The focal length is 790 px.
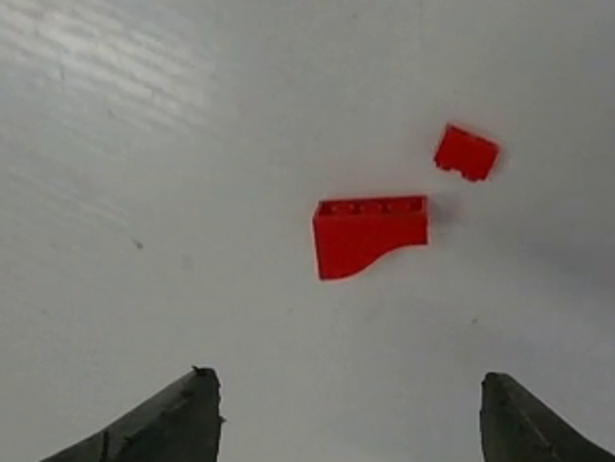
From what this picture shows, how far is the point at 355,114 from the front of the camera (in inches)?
8.72

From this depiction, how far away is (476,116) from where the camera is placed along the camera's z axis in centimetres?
21.7

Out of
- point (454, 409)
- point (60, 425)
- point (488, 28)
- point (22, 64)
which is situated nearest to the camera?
point (488, 28)

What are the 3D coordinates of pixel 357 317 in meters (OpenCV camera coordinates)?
(0.016, 0.027, 0.244)

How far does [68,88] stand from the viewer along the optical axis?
0.231 m

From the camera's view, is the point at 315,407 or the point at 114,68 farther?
the point at 315,407

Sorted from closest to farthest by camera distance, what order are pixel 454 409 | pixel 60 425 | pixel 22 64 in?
pixel 22 64
pixel 454 409
pixel 60 425

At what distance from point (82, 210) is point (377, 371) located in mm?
104

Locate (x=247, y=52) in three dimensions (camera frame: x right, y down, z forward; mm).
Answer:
(-16, -48, 220)

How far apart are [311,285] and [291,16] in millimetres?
79

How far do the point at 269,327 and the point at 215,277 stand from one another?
0.076 ft

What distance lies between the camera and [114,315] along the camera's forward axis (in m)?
0.257

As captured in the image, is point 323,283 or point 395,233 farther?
point 323,283

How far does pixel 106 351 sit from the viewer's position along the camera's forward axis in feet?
0.860

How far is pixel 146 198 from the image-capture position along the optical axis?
240 millimetres

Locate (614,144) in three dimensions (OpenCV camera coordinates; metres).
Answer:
(0.085, -0.024, 0.213)

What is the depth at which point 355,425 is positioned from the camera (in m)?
0.259

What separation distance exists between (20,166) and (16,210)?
0.014 m

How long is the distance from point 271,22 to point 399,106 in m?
0.041

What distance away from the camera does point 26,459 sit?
0.285 m

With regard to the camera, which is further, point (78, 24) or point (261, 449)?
point (261, 449)

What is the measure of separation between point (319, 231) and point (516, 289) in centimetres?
6.3

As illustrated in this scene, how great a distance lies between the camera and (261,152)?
0.753 ft
